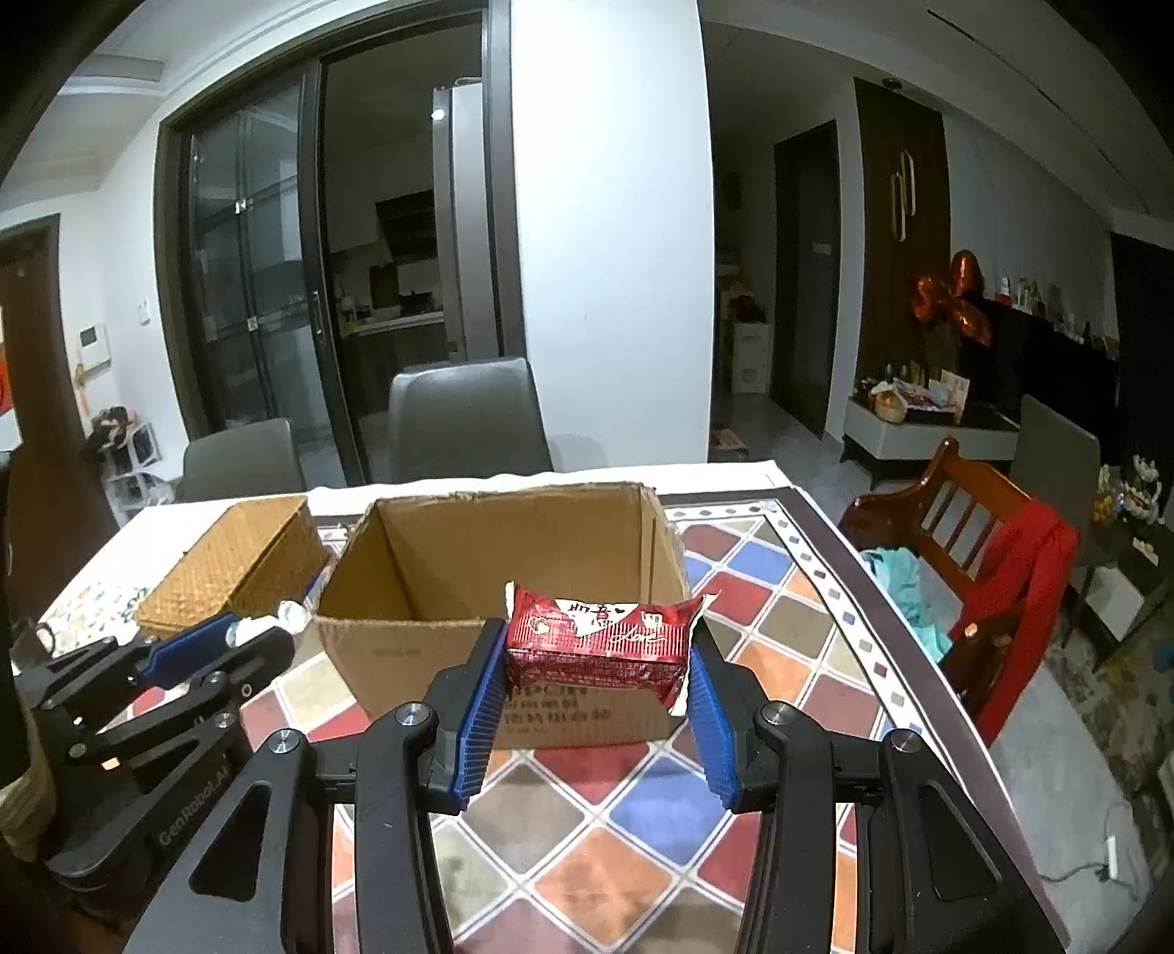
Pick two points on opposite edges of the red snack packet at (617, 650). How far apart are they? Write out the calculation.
True span ≈ 4.3 cm
Opposite edges: (506, 643), (688, 655)
Span in pixels = √((688 − 506)² + (655 − 643)²) = 182 px
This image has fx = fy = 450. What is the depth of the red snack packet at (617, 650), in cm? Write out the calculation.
Depth = focal length × true span ÷ span in pixels = 450 × 4.3 ÷ 182 = 10.6 cm
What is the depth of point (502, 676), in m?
0.100
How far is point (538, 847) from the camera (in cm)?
24.0
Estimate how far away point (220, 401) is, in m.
1.440
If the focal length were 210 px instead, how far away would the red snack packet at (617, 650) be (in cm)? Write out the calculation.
Depth = focal length × true span ÷ span in pixels = 210 × 4.3 ÷ 182 = 5.0 cm
